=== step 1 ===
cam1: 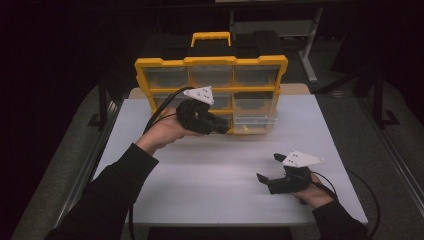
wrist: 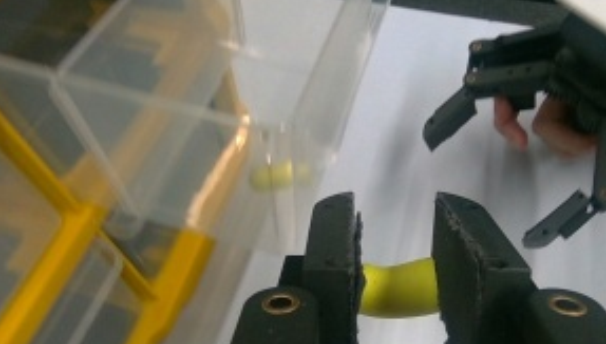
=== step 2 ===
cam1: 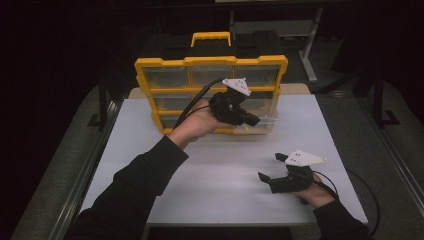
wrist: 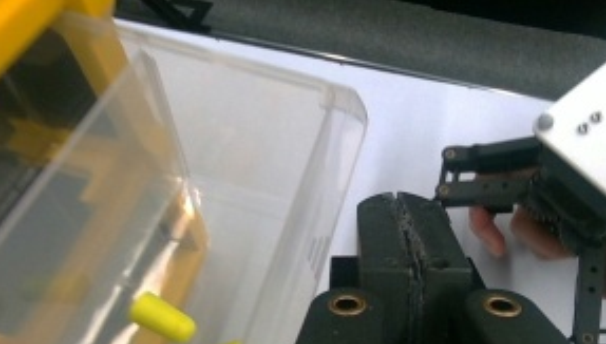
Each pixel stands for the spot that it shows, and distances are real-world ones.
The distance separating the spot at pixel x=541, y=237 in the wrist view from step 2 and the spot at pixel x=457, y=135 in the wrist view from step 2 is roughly 0.139 m.
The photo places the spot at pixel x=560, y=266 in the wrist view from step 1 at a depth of 0.294 m.
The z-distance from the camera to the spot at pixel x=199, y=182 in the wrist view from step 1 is 0.155 m.
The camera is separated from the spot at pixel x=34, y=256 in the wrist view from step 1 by 0.185 m.
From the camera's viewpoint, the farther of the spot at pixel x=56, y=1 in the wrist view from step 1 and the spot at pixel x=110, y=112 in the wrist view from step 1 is the spot at pixel x=56, y=1 in the wrist view from step 1.
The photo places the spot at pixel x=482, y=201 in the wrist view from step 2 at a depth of 0.250 m.
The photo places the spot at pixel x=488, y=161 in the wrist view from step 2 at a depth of 0.248 m.
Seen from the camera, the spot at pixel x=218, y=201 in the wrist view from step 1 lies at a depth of 0.161 m.
